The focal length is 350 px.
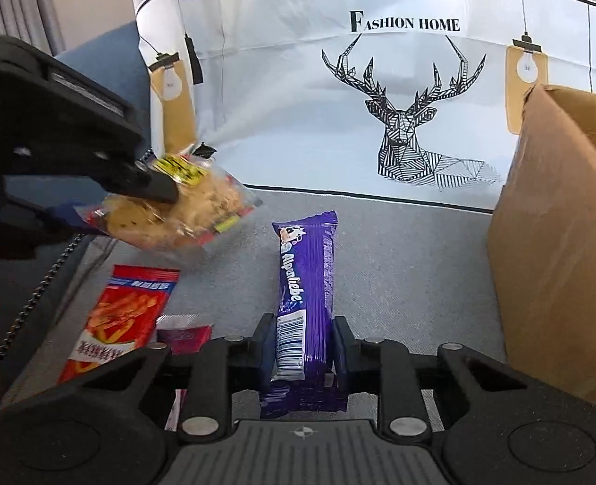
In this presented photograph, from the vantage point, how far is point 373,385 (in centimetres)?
9.1

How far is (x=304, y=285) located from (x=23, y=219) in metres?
0.15

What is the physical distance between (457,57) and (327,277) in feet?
1.10

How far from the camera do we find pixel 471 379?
70mm

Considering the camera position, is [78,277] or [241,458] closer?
[241,458]

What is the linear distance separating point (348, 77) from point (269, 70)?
96mm

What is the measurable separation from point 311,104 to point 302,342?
0.32 m

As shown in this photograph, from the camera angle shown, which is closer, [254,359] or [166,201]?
[254,359]

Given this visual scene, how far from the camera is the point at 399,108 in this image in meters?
0.36

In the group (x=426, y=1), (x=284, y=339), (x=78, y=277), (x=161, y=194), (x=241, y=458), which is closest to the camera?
(x=241, y=458)

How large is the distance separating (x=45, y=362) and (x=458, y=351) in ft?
0.88

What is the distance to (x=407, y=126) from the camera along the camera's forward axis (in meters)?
0.37

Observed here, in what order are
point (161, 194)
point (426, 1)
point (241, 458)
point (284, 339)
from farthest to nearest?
point (426, 1) → point (161, 194) → point (284, 339) → point (241, 458)

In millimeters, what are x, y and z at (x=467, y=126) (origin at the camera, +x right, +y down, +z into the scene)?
(191, -130, 350)

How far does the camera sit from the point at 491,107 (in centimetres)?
34.2

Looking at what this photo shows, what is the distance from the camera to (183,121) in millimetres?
370

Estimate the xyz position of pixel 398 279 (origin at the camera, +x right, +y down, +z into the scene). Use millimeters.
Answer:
(70, 26, 238)

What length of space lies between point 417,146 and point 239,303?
0.25 meters

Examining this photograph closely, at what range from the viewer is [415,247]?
25.7 cm

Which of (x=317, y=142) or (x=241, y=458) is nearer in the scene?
(x=241, y=458)

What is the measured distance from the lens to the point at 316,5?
0.35 meters

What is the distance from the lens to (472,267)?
237 millimetres

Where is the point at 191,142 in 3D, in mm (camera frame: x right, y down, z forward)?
(-128, -119, 397)
